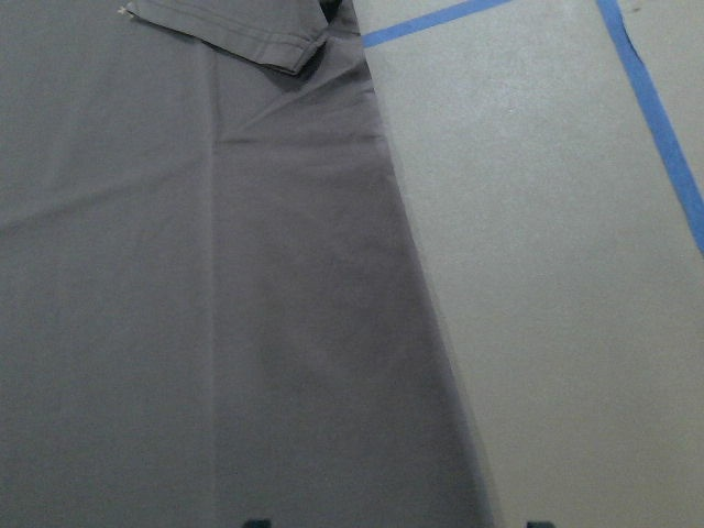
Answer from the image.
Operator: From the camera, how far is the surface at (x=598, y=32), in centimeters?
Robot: Along the camera's viewing axis, the surface at (x=598, y=32) is 27.9 centimeters out.
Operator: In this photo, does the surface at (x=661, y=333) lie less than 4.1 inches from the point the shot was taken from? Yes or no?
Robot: no
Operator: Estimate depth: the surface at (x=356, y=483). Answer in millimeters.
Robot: Measured from the camera, the surface at (x=356, y=483) is 235 millimeters away.
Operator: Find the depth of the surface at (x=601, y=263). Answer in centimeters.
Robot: The surface at (x=601, y=263) appears at a camera distance of 24.0 centimeters.
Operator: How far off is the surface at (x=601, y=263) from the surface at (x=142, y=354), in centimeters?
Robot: The surface at (x=142, y=354) and the surface at (x=601, y=263) sit about 24.6 centimeters from each other.
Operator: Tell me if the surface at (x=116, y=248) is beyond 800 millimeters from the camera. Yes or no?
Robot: no
